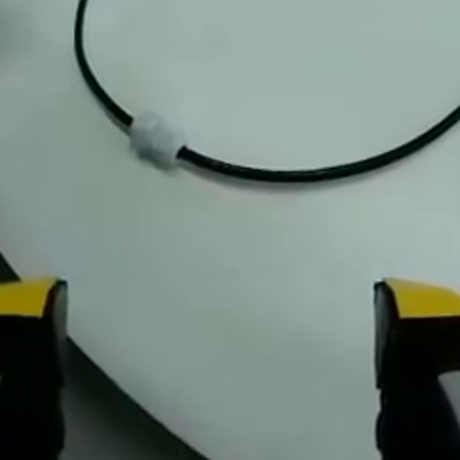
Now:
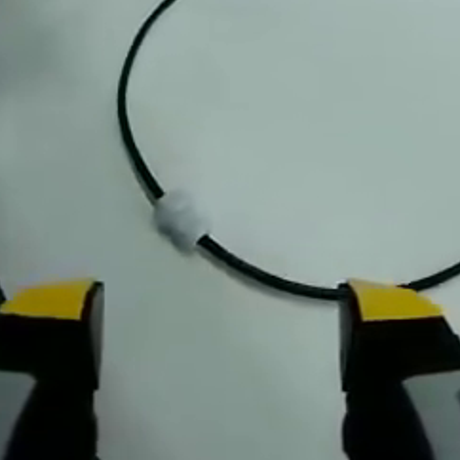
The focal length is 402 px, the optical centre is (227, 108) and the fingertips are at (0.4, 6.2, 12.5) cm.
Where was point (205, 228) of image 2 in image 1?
[181, 140]
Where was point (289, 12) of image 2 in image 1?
out of view
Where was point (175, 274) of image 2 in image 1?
[161, 192]
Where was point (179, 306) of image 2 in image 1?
[170, 222]
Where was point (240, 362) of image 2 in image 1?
[241, 262]
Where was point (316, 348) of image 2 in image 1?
[311, 230]
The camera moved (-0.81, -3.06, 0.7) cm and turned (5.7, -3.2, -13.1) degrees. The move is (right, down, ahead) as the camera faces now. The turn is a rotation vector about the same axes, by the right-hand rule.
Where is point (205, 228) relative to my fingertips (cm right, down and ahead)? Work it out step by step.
In image 1: (181, 140)
Lens distortion: small
Without the rotation = (181, 140) rotated by (-5.7, 3.2, 13.1) degrees = (192, 171)
Shift in y = 171 - 228 = -57 px
Pixels from centre = 171 - 108 = 63 px
Depth = (focal length × move down - pixels from centre × move ahead) / shift = (402 × (-3.06) - 63 × 0.7) / (-57) = (-1230.12 - 44.1) / (-57) = -1274.22 / (-57) = 22.4 cm
Right of the camera ≈ -1.3 cm
Down from the camera ≈ 6.9 cm
From the fingertips = (right, down, depth) - fingertips = (-1.3, 6.9, 22.4) - (0.4, 6.2, 12.5) = (-1.7, 0.7, 9.9) cm
Between the fingers? no
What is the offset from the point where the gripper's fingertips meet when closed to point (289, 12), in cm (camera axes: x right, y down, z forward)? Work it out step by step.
In image 1: out of view, so can't triangulate
Estimated depth ≈ 33.8 cm
Right of the camera ≈ 5.4 cm
Down from the camera ≈ -8.3 cm
From the fingertips = (right, down, depth) - fingertips = (5.4, -8.3, 33.8) - (0.4, 6.2, 12.5) = (5.0, -14.5, 21.3) cm
Between the fingers? no
